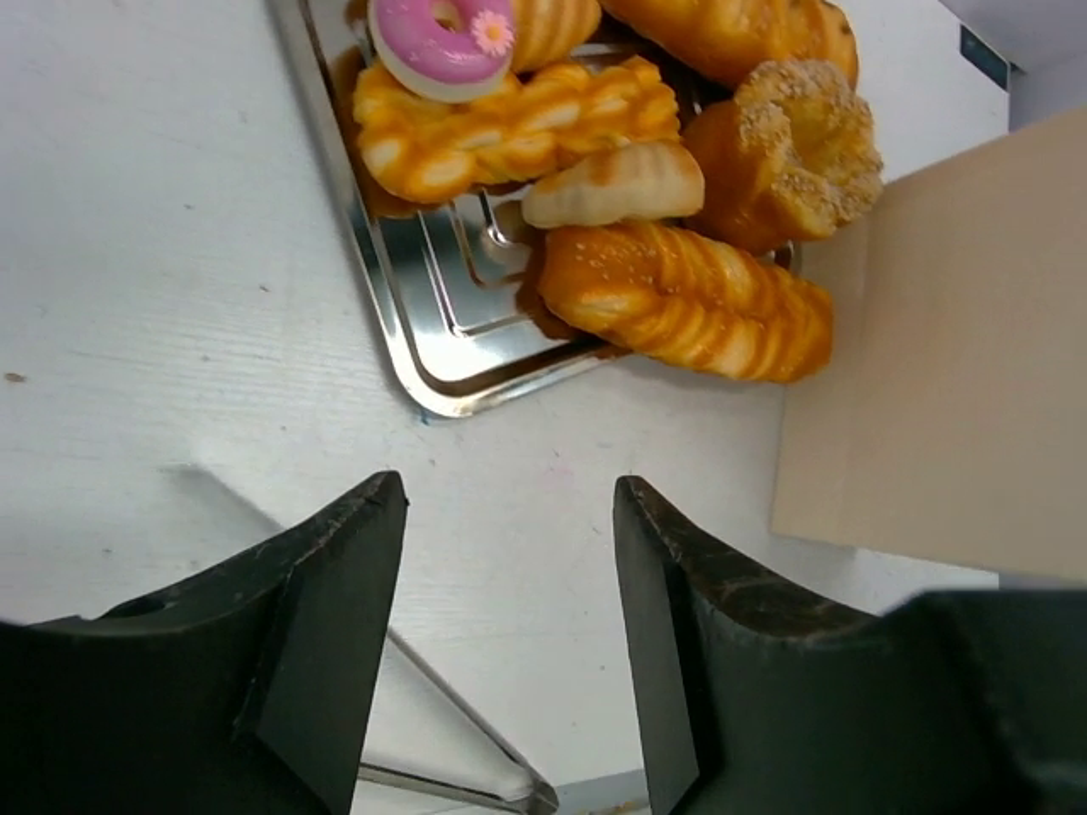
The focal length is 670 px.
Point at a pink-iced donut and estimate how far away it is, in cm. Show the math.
Position in the image: (459, 63)
Opposite edges: (377, 51), (512, 51)
Size in pixels = 512 - 377 = 135 px
True size ≈ 6.2 cm
Depth = focal length * true size / size in pixels = 670 * 6.2 / 135 = 30.8 cm
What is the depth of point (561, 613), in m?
0.406
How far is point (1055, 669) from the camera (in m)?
0.031
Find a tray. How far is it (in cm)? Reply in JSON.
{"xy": [473, 340], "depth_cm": 37.5}
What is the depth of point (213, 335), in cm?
30.7
